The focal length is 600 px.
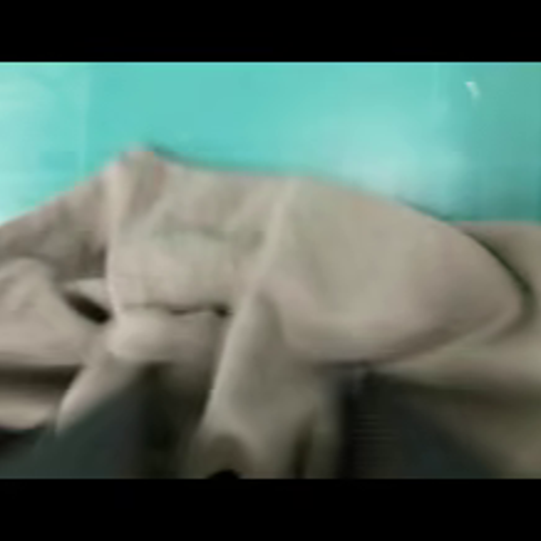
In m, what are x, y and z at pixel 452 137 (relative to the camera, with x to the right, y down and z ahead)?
(0.063, -0.046, 0.209)

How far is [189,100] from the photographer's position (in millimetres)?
235

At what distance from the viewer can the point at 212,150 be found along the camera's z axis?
0.756 feet

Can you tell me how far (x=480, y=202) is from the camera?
8.13 inches

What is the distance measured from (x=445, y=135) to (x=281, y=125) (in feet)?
0.194

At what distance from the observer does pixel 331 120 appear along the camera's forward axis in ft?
0.723

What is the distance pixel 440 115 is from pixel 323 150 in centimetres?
4.2

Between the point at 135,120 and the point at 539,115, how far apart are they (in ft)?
0.490

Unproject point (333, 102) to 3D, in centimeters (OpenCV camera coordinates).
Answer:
(2.3, -6.1, 22.0)

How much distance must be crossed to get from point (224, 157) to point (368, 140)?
0.178 ft

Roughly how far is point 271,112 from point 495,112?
0.258 feet

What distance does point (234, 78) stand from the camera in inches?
9.08

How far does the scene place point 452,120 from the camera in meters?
0.209

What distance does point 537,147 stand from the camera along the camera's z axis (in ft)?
0.661

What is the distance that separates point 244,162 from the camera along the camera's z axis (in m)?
0.227

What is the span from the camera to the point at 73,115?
0.249 meters

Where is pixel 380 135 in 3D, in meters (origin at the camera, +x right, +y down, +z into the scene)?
(0.040, -0.049, 0.216)
